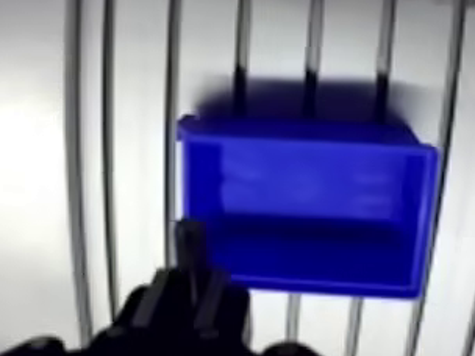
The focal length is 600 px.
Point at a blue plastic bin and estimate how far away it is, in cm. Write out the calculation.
Pixel: (308, 189)
Edges: (185, 199), (430, 213)
Apparent size = √((430 − 185)² + (213 − 199)²) = 245 px
True size ≈ 16.7 cm
Depth = focal length × true size / apparent size = 600 × 16.7 / 245 = 40.9 cm
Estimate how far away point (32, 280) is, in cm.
46.6
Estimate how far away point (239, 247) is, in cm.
42.7
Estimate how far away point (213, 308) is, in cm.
15.2
